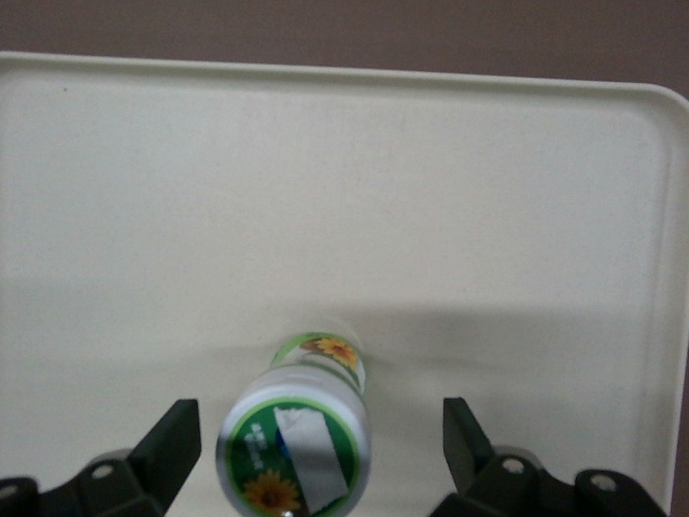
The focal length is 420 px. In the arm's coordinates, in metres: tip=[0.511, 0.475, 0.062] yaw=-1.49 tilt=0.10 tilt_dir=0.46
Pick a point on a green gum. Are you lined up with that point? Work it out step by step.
Green gum: at (299, 447)
Where the gripper would land: (323, 401)
Error right in the picture ≈ -0.005 m
Error up in the picture ≈ -0.004 m
Picture right, in the arm's axes = (cos(yaw), sin(yaw)) = (cos(-1.49), sin(-1.49)) = (0.081, -0.997)
Picture up, in the arm's axes = (-sin(yaw), cos(yaw)) = (0.997, 0.081)
Move = error right × picture right + error up × picture up = -0.005 × (0.081, -0.997) + (-0.004) × (0.997, 0.081) = (-0.004, 0.005) m
Target = tip + move = (0.511, 0.475) + (-0.004, 0.005) = (0.507, 0.480) m
Length of the move = √((-0.004)² + 0.005²) = 0.006 m
Lined up (within 0.02 m)? 0.006 < 0.02, so yes
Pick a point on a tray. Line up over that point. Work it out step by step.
Tray: at (516, 214)
Where the gripper would land: (323, 401)
Error right in the picture ≈ 0.095 m
Error up in the picture ≈ 0.073 m
Picture right, in the arm's axes = (cos(yaw), sin(yaw)) = (cos(-1.49), sin(-1.49)) = (0.081, -0.997)
Picture up, in the arm's axes = (-sin(yaw), cos(yaw)) = (0.997, 0.081)
Move = error right × picture right + error up × picture up = 0.095 × (0.081, -0.997) + 0.073 × (0.997, 0.081) = (0.080, -0.089) m
Target = tip + move = (0.511, 0.475) + (0.080, -0.089) = (0.591, 0.386) m
Length of the move = √(0.080² + (-0.089)²) = 0.120 m
Lined up before the move (within 0.02 m)? 0.120 ≥ 0.02, so no
